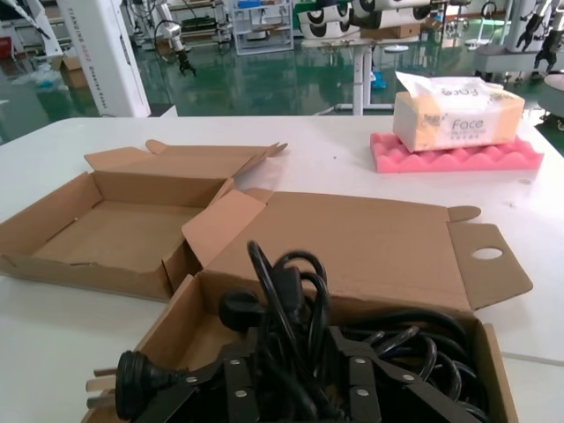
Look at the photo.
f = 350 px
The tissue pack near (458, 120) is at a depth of 47.7 cm.
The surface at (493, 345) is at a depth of 22.5 cm.
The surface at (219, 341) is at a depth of 30.7 cm.
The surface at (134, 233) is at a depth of 45.6 cm.
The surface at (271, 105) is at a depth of 316.5 cm.
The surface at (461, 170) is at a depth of 50.5 cm.
